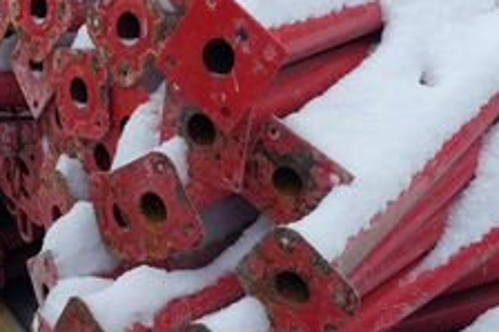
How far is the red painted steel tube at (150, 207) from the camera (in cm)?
180.0
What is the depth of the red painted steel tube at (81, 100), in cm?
208.6
